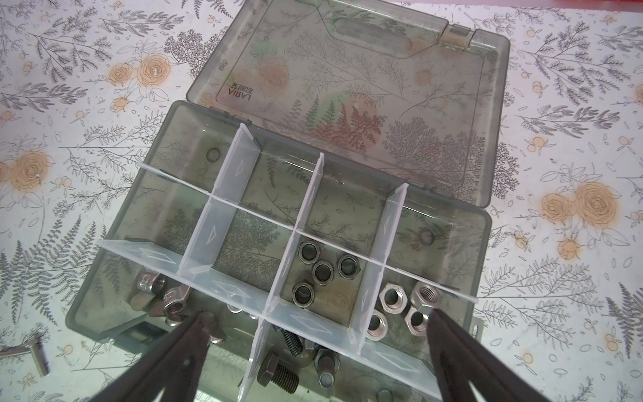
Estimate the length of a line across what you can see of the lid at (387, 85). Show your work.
Actual span ~ 30.4 cm
Opposite edges: (226, 32), (499, 123)
Span in the image = sqrt((499 - 226)**2 + (123 - 32)**2) = 288 px
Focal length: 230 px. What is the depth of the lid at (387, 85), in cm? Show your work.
Distance = focal length * actual span / span in the image = 230 * 30.4 / 288 = 24.3 cm
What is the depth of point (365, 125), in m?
0.25
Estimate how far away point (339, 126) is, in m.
0.25
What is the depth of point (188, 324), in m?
0.08
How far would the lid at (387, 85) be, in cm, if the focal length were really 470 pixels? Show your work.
Distance = focal length * actual span / span in the image = 470 * 30.4 / 288 = 49.6 cm
